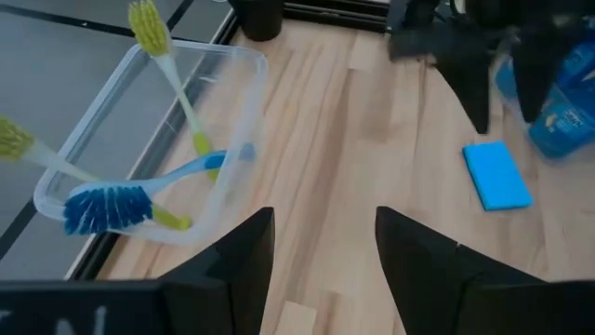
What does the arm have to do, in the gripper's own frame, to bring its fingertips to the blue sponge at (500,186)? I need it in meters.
0.279 meters to the right, 0.114 meters down and 0.303 meters forward.
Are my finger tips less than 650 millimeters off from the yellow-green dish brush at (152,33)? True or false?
True.
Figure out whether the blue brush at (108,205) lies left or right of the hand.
Left.
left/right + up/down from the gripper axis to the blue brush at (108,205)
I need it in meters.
0.178 meters to the left and 0.062 meters down.
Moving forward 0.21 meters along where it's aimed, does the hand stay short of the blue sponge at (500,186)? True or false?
True.
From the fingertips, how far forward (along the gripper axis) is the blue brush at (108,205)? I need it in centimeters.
13.7 centimeters.
